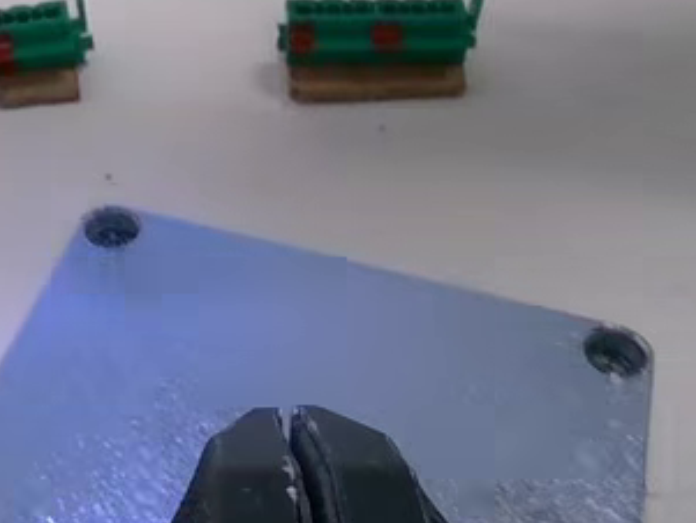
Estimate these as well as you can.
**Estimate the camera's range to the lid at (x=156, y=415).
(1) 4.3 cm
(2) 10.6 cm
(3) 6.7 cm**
2

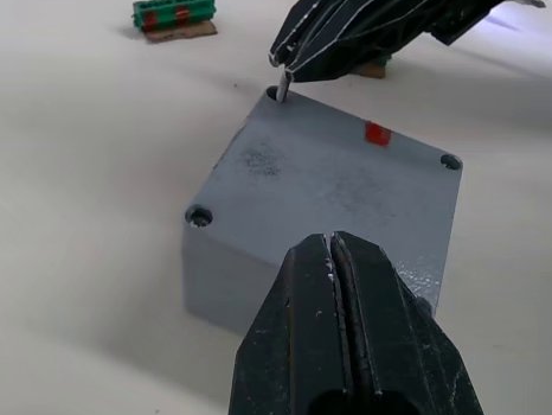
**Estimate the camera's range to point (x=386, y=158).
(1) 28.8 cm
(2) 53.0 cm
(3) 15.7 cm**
3

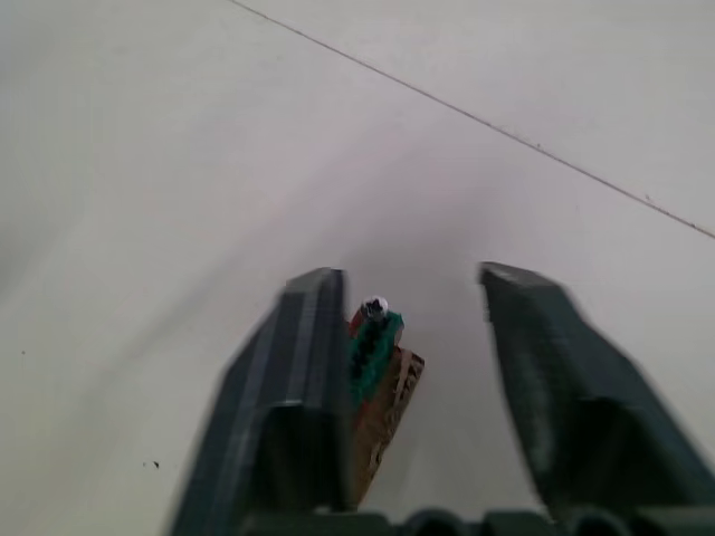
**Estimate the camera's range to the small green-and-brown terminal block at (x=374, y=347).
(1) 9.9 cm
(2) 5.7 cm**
1

